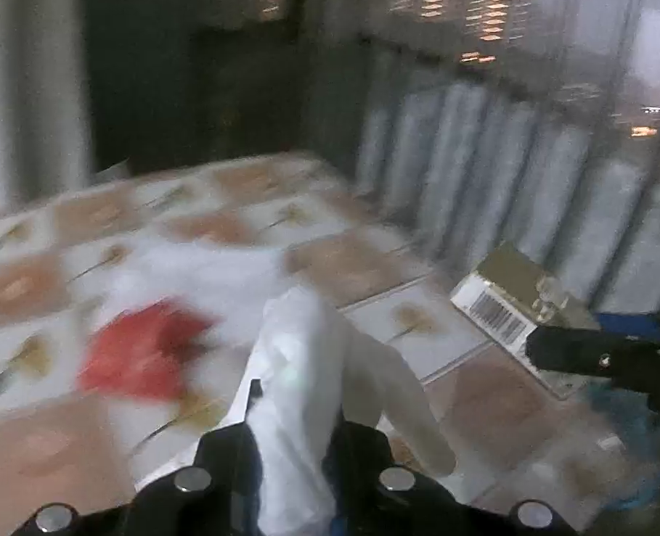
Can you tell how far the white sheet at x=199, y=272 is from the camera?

39.1 cm

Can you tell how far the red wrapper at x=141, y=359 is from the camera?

27.0 cm

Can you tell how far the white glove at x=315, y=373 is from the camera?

10.3 cm

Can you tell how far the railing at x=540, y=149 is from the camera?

100.3 cm

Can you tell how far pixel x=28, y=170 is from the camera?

74.7 cm

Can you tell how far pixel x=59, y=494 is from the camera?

19.8 cm

